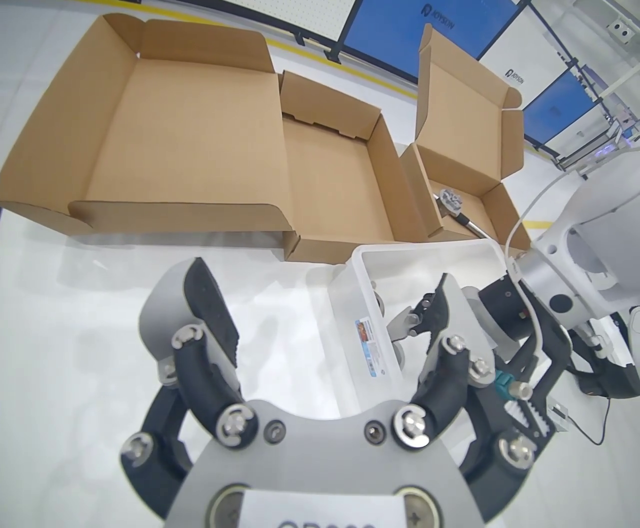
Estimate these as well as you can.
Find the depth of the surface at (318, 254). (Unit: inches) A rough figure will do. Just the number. 13
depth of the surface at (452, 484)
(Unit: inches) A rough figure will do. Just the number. 2
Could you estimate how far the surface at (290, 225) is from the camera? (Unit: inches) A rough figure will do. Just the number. 11
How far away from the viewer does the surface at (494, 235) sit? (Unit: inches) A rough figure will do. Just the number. 24
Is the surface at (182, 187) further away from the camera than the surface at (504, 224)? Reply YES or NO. NO.
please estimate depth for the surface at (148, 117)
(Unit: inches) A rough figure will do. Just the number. 12
